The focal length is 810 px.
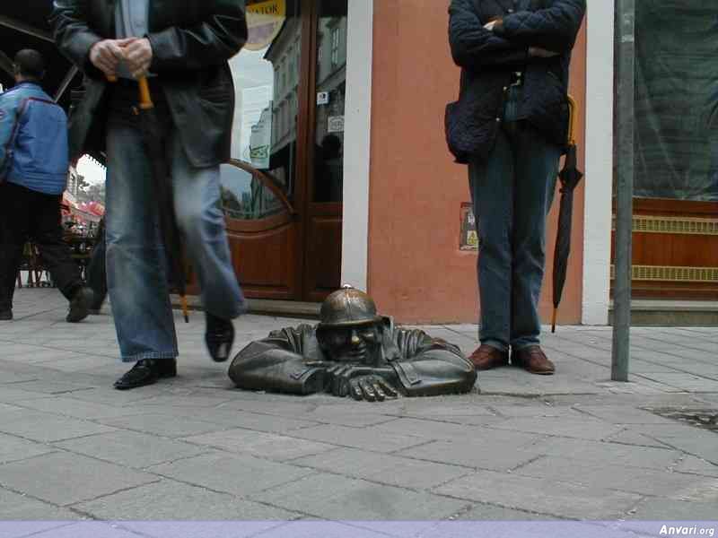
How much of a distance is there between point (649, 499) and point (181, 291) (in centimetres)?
206

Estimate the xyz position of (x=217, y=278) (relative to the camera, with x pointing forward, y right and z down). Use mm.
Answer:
(3105, -540, 36)

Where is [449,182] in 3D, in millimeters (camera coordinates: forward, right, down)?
(6070, 674, -647)

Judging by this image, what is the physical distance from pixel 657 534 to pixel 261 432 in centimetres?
129

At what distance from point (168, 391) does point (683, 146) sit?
5.30 m

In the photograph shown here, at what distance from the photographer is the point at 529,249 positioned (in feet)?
13.3

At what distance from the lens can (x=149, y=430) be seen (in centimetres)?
255

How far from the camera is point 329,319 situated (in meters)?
3.38

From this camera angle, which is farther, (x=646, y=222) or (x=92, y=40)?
(x=646, y=222)

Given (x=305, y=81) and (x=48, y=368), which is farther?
(x=305, y=81)

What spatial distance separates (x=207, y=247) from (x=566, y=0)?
2069 mm

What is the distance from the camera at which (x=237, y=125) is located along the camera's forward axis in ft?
24.3

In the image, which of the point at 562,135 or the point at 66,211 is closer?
the point at 562,135

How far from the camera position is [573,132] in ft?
13.1

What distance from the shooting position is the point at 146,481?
6.55 feet

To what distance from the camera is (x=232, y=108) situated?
3273 mm

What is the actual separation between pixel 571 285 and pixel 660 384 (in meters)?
2.60

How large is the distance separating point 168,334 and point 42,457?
128 cm

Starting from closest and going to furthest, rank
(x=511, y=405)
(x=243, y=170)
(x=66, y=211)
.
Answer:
(x=511, y=405), (x=243, y=170), (x=66, y=211)

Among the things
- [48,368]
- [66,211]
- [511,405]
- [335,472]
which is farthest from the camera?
[66,211]

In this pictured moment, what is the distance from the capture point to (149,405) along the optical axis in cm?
300

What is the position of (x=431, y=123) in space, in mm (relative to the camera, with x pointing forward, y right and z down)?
(6055, 538, -1086)

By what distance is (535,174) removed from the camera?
13.1 feet
